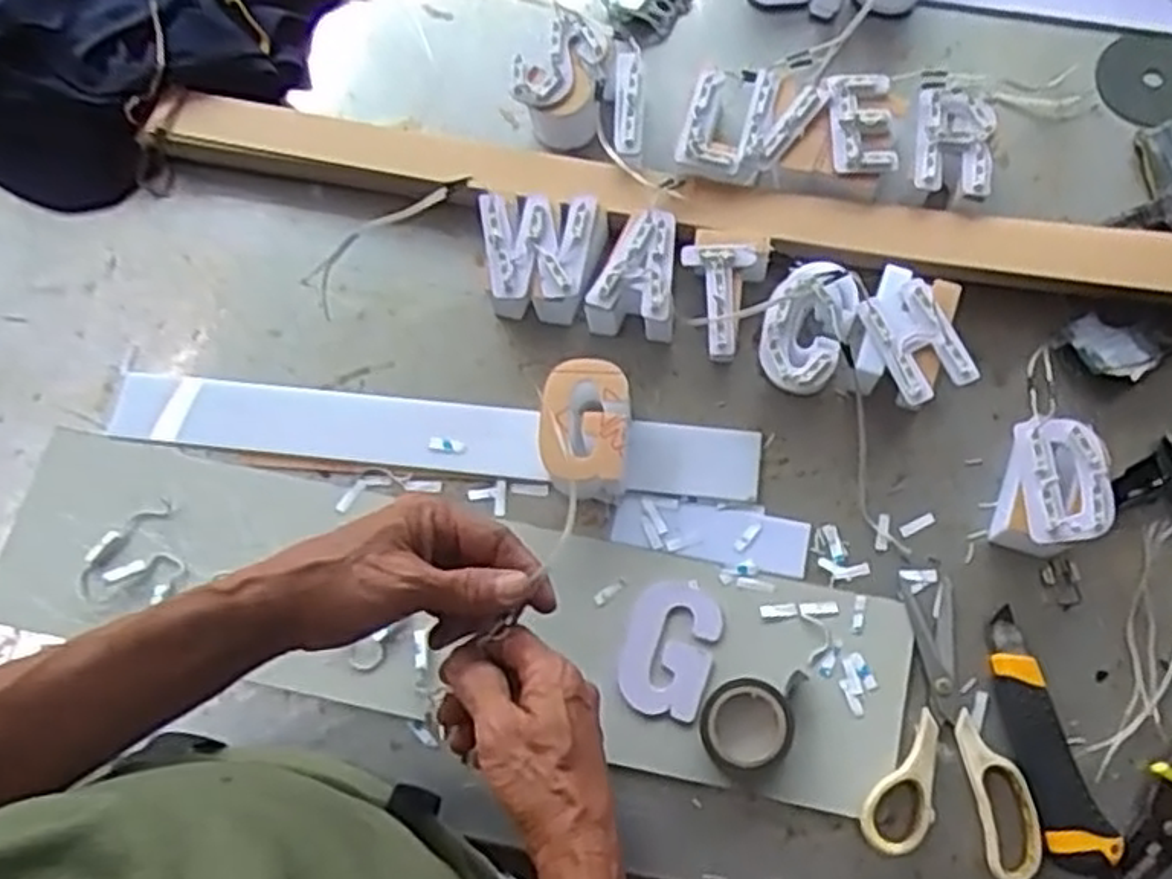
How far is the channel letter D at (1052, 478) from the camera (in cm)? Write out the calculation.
Edge pixels: (1044, 416), (1044, 556)
Actual span parallel to the image plane ≈ 9.4 cm
Span in pixels = 556 - 416 = 140 px
Focal length ≈ 960 px
Depth = focal length × actual span / span in pixels = 960 × 9.4 / 140 = 64.5 cm
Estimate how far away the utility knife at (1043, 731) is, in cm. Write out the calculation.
Edge pixels: (989, 620), (1109, 870)
Actual span parallel to the image plane ≈ 17.6 cm
Span in pixels = √((1109 - 989)² + (870 - 620)²) = 277 px
Depth = focal length × actual span / span in pixels = 960 × 17.6 / 277 = 61.0 cm
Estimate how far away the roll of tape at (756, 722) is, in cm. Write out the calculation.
Edge pixels: (698, 723), (795, 724)
Actual span parallel to the image plane ≈ 6.1 cm
Span in pixels = √((795 - 698)² + (724 - 723)²) = 97 px
Depth = focal length × actual span / span in pixels = 960 × 6.1 / 97 = 60.4 cm
